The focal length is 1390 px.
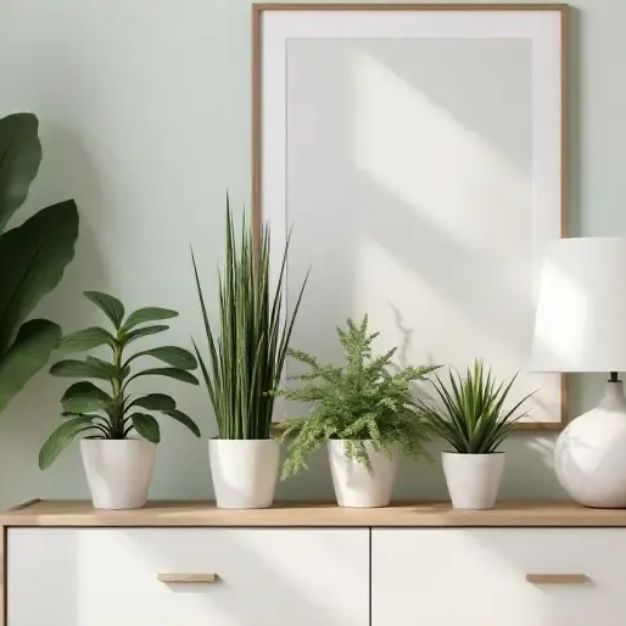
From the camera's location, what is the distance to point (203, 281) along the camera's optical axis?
10.0 ft

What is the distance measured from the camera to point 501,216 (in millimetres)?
3044

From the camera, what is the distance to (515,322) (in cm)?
303

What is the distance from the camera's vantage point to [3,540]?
2.62 metres

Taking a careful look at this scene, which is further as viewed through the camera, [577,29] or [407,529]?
[577,29]

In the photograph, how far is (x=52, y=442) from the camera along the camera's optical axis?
2697mm

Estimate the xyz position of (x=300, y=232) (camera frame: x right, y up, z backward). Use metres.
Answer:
(-0.03, 0.18, -3.05)

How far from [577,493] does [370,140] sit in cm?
90

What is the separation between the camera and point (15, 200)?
2927mm

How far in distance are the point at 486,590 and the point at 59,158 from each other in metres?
1.33

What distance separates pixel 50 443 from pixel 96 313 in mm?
439

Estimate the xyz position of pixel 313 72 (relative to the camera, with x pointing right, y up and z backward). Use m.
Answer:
(0.00, 0.52, -3.07)

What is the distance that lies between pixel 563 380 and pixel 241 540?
0.84 m

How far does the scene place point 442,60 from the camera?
3.06 meters

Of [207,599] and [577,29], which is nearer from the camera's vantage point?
[207,599]

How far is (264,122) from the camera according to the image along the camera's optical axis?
3.06 meters

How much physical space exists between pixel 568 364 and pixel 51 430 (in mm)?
1134

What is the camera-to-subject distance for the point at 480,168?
10.0 feet

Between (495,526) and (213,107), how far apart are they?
113cm

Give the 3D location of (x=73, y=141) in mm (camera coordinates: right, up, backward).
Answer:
(-526, 375, -3086)
